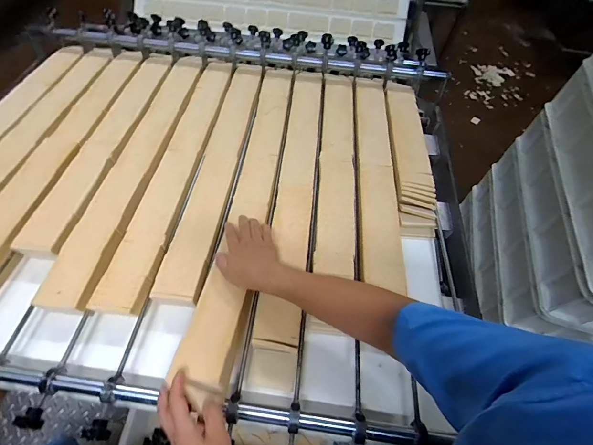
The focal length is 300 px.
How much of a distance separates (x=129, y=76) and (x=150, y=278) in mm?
606

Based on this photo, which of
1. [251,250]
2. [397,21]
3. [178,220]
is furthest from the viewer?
[397,21]

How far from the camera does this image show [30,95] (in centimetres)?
76.9

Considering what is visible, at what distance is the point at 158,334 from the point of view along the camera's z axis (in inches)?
21.05

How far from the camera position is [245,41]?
1017 mm

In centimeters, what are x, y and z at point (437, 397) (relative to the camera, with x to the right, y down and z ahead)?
(15.1, 18.6, 31.9)

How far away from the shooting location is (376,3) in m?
1.16

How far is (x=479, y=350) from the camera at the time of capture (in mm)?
289

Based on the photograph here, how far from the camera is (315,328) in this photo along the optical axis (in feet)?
1.76

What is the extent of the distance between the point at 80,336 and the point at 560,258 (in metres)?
1.07

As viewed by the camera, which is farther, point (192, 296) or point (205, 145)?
point (205, 145)

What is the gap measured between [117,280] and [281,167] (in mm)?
388

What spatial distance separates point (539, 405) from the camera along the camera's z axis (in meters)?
0.22

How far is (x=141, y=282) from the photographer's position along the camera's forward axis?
522 millimetres

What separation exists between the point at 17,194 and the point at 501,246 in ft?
4.25

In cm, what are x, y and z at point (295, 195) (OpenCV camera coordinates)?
(-0.3, -5.7, 63.3)

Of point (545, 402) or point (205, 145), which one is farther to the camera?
point (205, 145)

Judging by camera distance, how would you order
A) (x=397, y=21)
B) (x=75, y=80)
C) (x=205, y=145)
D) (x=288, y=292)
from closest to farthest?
(x=288, y=292) < (x=205, y=145) < (x=75, y=80) < (x=397, y=21)

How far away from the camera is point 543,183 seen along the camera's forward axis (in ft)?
2.86

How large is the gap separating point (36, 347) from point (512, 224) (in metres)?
1.23

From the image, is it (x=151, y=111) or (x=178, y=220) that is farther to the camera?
(x=151, y=111)

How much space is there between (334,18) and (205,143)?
88.2 cm

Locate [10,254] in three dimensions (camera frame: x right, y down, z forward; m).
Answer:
(-0.547, 0.061, 0.571)
